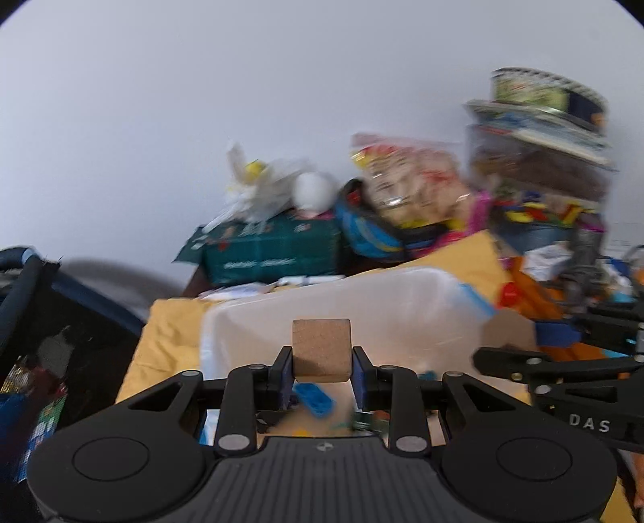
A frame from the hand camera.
distance from the surface at <407, 417> to the surface at <265, 314> is roughly 22.8 cm
The distance from the camera to the surface at <140, 326> comes out to 64.3 cm.
The scene depth at the surface at <406, 465> is 5.3 cm.
Looking through the camera, the surface at <166, 240> is about 70.0 cm away.
Seen from the camera, of the surface at <256, 83> and the surface at <407, 417> the further one is the surface at <256, 83>.
